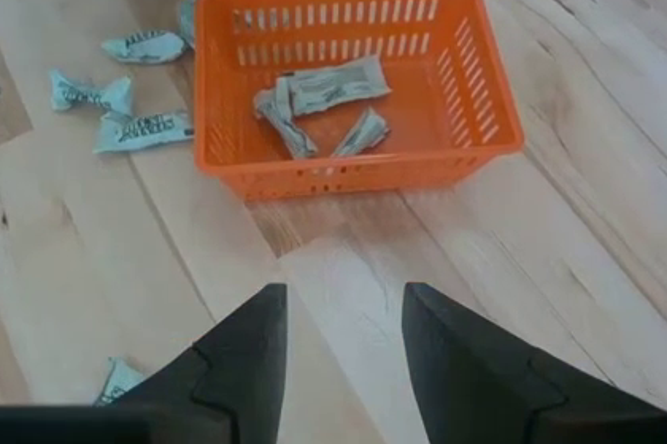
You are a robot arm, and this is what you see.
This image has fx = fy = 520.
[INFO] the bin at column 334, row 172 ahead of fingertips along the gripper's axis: 146 millimetres
